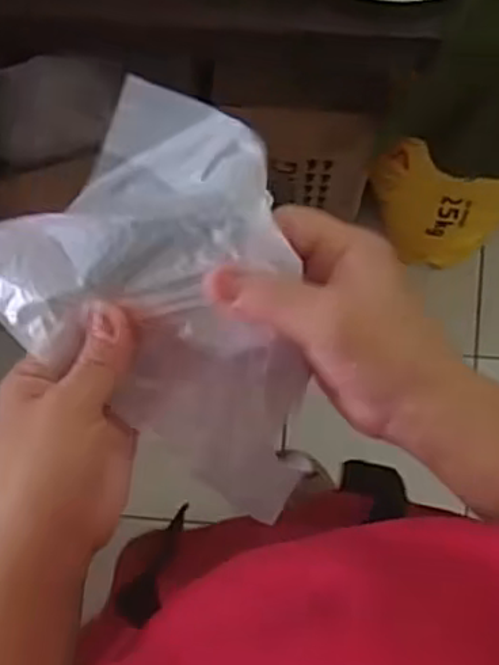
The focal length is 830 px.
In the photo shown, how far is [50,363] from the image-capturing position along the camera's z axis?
395 mm

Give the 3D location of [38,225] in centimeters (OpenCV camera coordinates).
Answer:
(-10.1, -4.9, 40.4)

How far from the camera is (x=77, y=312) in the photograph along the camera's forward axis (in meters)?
0.389

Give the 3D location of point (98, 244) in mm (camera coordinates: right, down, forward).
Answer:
(-69, -39, 385)

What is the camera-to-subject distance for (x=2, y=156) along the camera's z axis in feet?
3.260

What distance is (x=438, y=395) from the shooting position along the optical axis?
0.355 meters

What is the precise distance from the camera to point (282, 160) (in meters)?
1.030

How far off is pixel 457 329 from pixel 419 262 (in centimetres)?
14.1

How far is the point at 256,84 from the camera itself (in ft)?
3.032

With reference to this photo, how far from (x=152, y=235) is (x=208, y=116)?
0.091 metres

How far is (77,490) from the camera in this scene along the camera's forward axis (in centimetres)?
36.4

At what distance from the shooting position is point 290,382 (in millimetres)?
408

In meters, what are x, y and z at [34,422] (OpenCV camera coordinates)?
(-0.096, 0.041, 0.368)

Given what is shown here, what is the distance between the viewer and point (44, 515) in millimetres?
355
